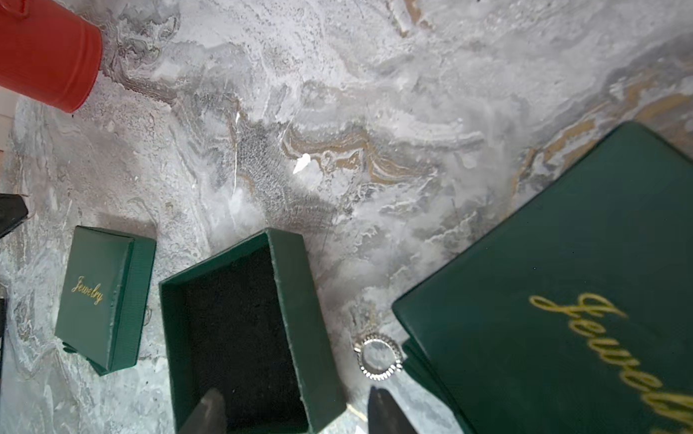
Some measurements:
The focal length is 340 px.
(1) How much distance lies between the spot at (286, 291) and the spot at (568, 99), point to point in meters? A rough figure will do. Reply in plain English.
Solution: From the spot at (286, 291) to the spot at (568, 99) it is 0.13 meters.
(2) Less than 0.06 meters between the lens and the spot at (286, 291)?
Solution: No.
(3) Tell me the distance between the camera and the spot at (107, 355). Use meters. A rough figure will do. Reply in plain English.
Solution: From the viewpoint of this photo, the spot at (107, 355) is 0.20 meters away.
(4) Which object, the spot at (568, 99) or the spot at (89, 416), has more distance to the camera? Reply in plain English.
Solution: Checking the spot at (568, 99) against the spot at (89, 416), the farther from the camera turns out to be the spot at (89, 416).
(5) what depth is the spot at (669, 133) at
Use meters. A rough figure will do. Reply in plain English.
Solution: The depth of the spot at (669, 133) is 0.13 meters.
